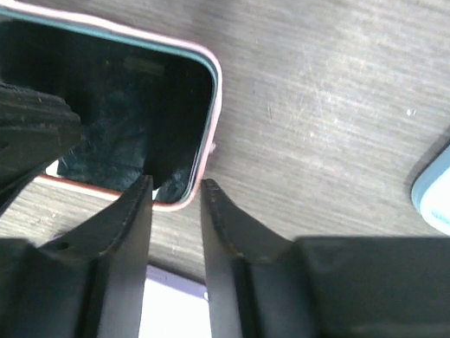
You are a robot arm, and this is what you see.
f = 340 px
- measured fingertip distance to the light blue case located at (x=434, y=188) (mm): 107
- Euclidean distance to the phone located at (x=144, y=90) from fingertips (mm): 44
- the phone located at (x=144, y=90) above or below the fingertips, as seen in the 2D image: above
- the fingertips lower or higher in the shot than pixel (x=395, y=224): higher
